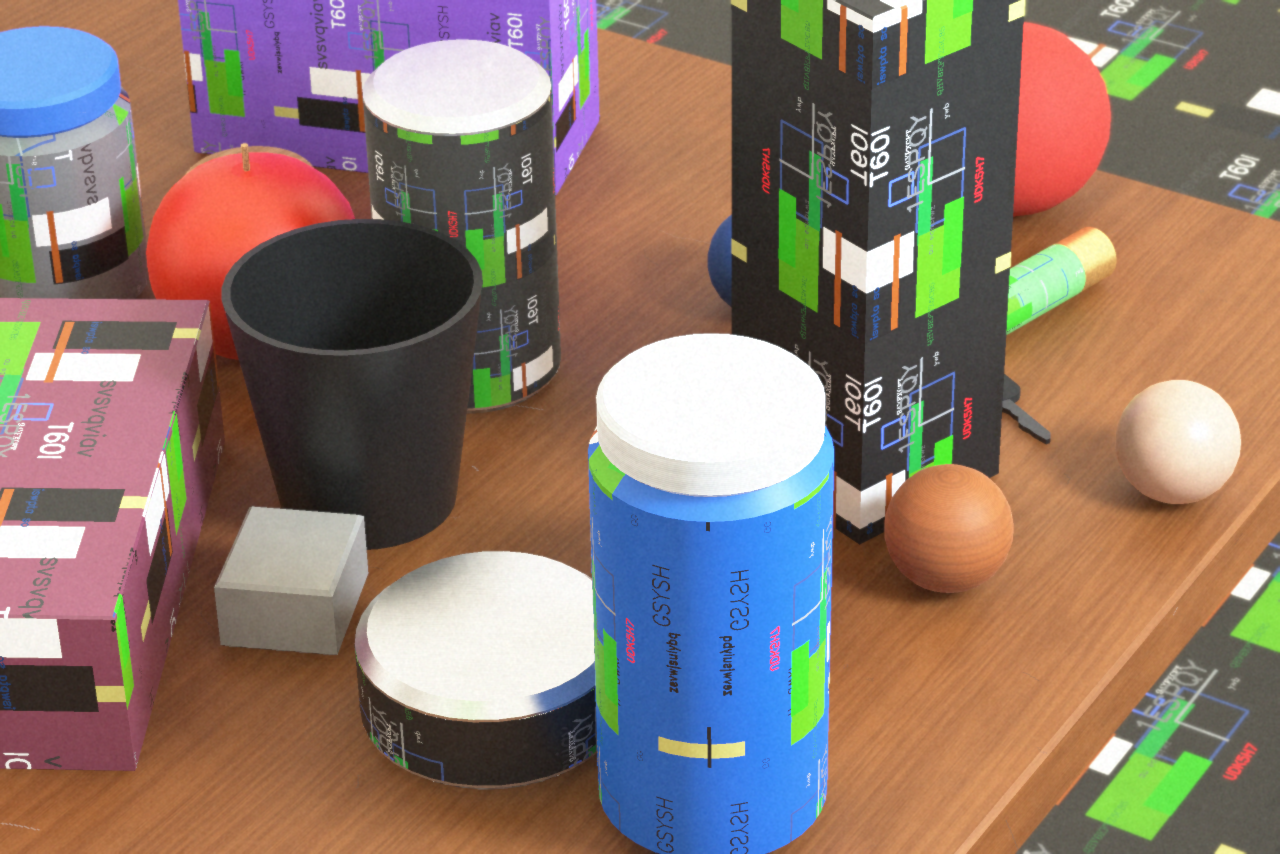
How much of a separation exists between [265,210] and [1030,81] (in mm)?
299

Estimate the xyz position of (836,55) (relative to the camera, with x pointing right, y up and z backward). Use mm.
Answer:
(62, 116, -1006)

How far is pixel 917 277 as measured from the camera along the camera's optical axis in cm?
105.3

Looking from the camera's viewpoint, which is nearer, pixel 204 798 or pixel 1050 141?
pixel 204 798

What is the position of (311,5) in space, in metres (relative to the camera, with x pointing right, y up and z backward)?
(-0.131, 0.168, -1.279)

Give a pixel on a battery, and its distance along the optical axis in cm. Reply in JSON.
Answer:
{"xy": [1058, 275], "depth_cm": 120.8}

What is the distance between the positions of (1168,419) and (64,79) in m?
0.42

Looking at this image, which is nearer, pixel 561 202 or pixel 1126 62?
pixel 561 202

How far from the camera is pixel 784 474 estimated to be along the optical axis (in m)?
0.89

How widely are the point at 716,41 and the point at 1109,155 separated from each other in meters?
0.45

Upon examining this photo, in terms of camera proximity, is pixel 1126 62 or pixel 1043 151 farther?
pixel 1126 62

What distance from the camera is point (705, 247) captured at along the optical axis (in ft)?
4.14

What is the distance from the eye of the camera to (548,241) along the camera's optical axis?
45.17 inches

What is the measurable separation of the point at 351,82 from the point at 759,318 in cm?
27.4

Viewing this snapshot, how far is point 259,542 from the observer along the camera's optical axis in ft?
3.48

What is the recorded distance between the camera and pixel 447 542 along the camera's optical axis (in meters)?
1.10

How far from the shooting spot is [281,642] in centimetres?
105.1

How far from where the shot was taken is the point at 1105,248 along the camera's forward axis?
122.4 cm
